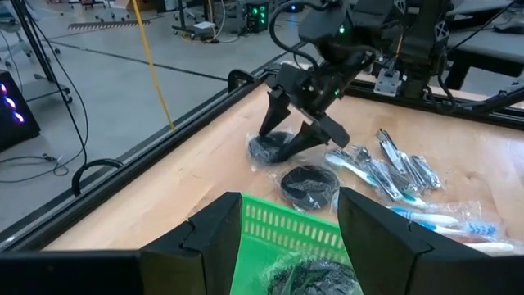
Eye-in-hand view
**Am I, at my fingertips, closer than 500 mm to the green tray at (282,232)?**
Yes.

